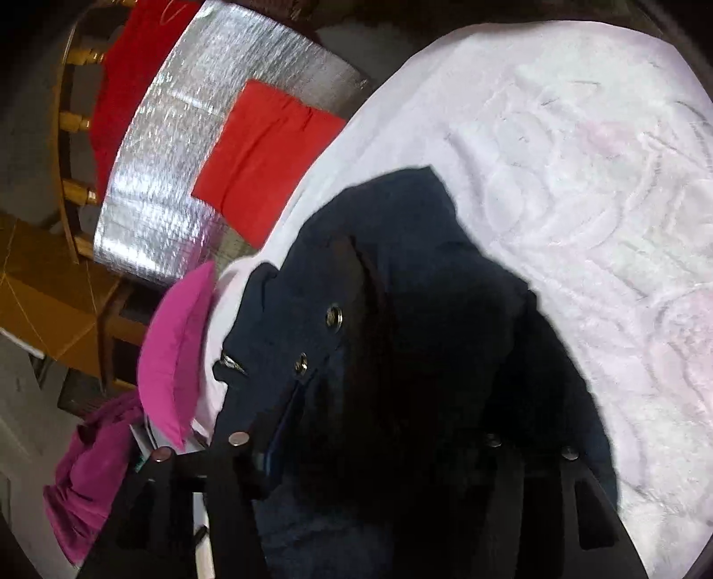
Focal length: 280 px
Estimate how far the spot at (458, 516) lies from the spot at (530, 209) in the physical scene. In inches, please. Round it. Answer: 5 inches
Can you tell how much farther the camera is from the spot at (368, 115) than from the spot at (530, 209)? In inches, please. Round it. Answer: 10 inches
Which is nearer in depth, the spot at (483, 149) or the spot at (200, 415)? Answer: the spot at (483, 149)
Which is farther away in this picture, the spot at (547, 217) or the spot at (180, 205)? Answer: the spot at (180, 205)
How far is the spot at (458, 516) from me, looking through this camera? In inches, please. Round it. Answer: 2 inches
